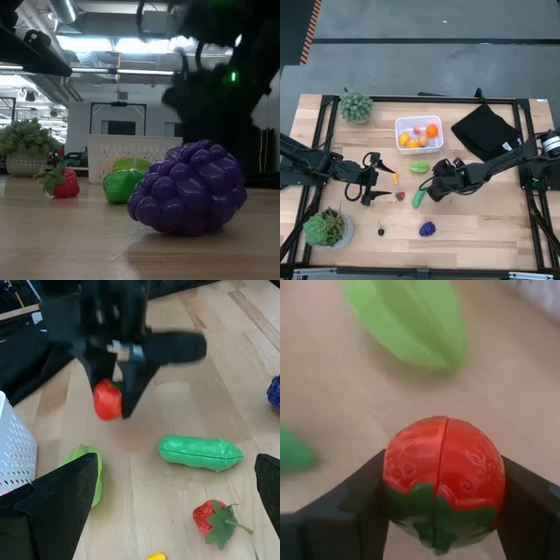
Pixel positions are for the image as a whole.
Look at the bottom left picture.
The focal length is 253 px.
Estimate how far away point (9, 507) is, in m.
0.060
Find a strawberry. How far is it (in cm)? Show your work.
Position in the image: (204, 517)
Opposite edges: (210, 500), (229, 537)
Apparent size = sqrt((229 - 210)**2 + (537 - 500)**2) = 42 px
Actual size ~ 3.3 cm
Distance from the camera = focal length * actual size / apparent size = 253 * 3.3 / 42 = 19.9 cm
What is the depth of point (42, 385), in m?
0.436
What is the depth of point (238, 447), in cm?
27.8
